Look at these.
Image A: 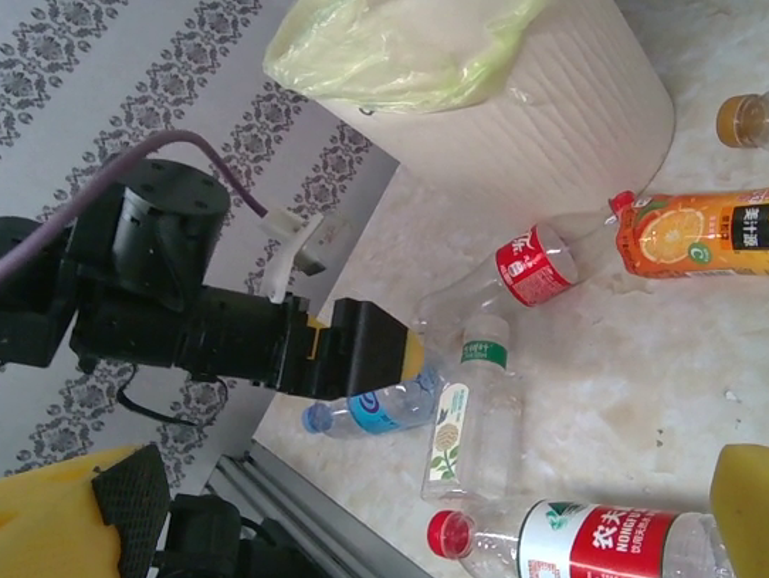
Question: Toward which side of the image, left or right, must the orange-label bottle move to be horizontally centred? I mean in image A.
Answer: left

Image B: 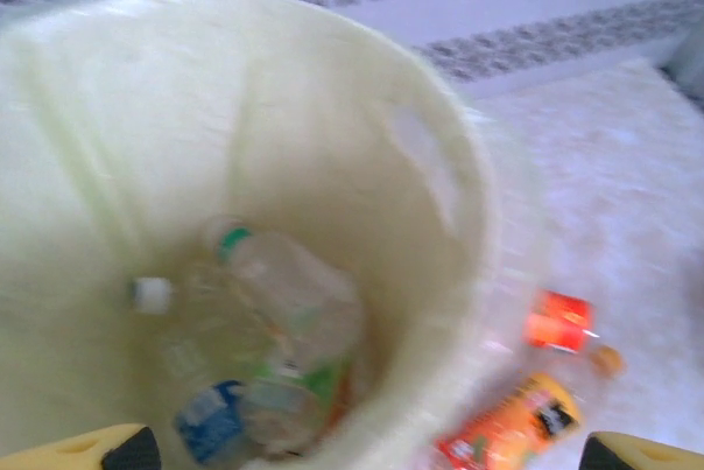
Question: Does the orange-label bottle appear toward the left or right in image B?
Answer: right

